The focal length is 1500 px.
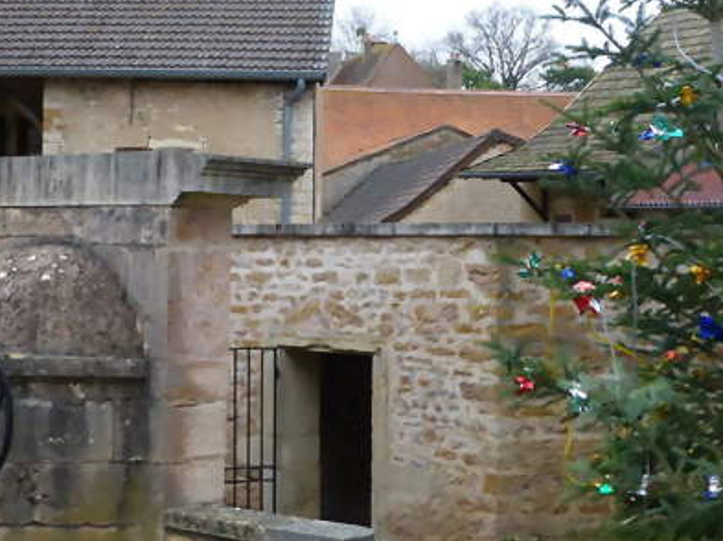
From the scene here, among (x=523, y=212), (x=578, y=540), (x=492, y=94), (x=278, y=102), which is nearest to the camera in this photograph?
(x=578, y=540)

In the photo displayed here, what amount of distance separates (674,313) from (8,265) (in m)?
3.49

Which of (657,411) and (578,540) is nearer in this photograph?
(657,411)

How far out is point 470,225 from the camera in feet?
35.6

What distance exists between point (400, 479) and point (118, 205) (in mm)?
4340

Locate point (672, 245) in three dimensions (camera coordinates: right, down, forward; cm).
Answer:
(159, -13, 760)

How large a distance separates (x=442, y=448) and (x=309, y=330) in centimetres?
159

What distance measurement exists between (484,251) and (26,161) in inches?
146

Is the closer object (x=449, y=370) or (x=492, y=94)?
(x=449, y=370)

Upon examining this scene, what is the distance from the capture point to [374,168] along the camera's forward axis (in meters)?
28.2

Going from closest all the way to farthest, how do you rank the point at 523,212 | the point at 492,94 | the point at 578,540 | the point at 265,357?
the point at 578,540 → the point at 265,357 → the point at 523,212 → the point at 492,94

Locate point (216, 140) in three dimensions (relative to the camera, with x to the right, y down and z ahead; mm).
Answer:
(-1805, -1613, 18666)

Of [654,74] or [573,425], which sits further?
[573,425]

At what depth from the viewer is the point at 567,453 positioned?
10730mm

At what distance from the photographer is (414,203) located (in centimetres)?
2167

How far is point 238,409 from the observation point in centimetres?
1281

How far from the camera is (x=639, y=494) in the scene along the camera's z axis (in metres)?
7.23

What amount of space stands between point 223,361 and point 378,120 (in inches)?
1004

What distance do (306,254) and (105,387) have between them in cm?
448

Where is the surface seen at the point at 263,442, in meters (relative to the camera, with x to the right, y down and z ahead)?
(-0.82, 1.45, 12.75)

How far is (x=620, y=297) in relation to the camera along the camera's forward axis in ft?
25.0

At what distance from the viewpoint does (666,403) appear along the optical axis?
23.2 feet

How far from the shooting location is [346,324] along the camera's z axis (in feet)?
38.5
